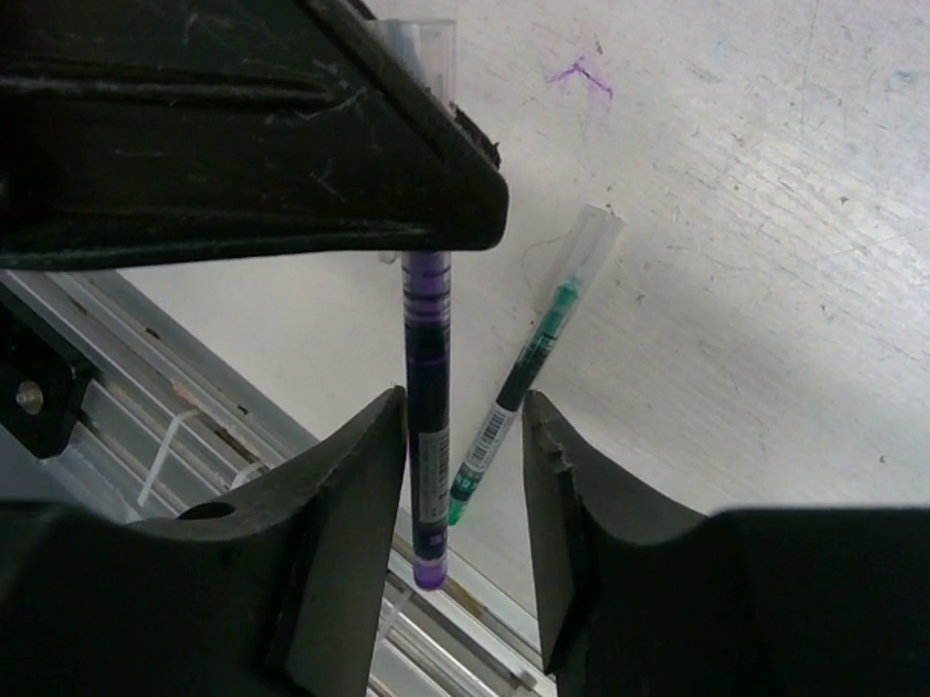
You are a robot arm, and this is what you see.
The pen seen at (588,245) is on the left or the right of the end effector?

Right

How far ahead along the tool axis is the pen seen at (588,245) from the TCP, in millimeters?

86 mm

